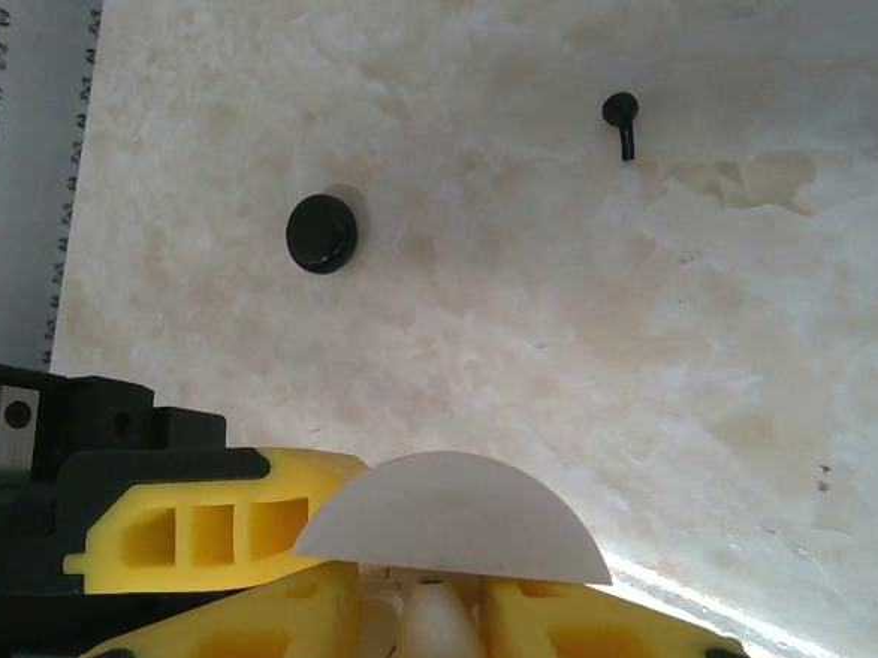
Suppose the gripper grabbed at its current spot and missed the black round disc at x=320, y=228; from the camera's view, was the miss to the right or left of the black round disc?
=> Right
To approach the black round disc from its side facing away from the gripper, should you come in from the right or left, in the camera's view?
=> Left
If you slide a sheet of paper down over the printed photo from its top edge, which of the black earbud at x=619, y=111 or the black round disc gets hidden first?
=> The black earbud
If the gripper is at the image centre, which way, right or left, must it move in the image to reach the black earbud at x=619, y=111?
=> Right
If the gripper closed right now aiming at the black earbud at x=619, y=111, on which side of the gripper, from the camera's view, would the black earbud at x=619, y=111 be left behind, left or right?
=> Right
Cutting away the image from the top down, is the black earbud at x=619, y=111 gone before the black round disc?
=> Yes
